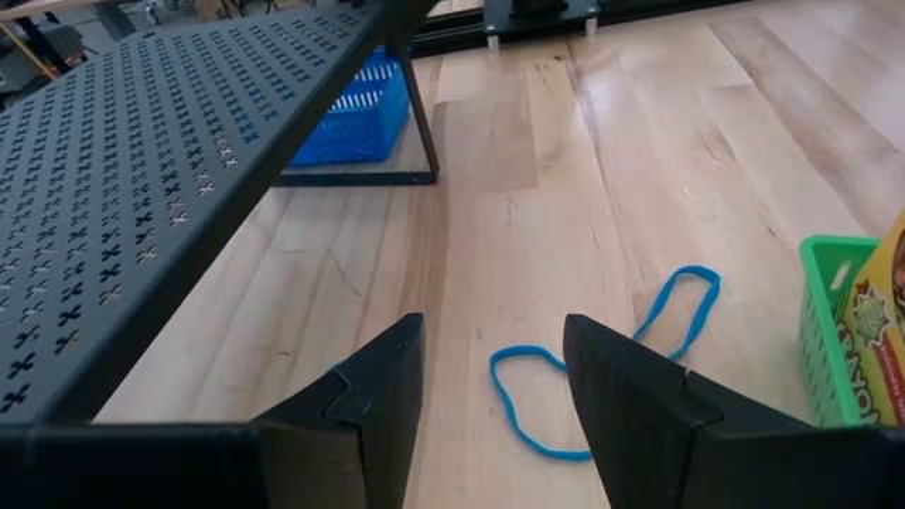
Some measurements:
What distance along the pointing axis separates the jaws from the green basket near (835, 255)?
3.2 inches
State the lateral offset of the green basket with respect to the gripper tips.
right: 5.8 inches
